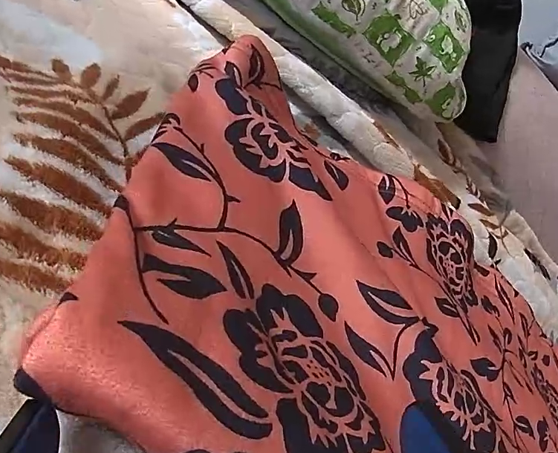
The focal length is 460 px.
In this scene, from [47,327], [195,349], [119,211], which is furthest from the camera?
[119,211]

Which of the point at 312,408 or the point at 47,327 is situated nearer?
the point at 47,327

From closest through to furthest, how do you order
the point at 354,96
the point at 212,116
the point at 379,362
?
1. the point at 379,362
2. the point at 212,116
3. the point at 354,96

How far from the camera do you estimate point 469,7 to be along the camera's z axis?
537 millimetres

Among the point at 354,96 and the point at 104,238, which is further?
the point at 354,96

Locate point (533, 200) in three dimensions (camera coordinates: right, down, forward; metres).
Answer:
(0.367, -0.046, 0.585)

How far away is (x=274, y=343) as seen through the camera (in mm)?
156

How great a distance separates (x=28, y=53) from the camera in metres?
0.210

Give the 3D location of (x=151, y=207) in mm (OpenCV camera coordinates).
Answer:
(-44, -7, 156)

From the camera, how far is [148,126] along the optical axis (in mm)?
229

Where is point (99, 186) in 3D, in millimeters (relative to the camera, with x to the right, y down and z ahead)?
(-75, -18, 182)

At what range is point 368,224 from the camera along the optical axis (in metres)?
0.263

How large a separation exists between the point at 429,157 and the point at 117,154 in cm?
39.2

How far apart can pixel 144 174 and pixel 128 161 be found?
0.046 metres

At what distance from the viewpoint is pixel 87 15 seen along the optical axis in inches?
10.44

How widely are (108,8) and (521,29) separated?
2.423ft

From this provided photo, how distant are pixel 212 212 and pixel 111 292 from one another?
6.4cm

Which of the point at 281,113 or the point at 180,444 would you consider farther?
the point at 281,113

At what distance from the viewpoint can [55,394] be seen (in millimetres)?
95

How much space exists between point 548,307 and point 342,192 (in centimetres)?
36.1

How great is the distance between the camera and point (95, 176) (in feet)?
0.606

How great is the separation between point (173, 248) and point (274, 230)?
56 millimetres

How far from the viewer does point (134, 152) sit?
213mm
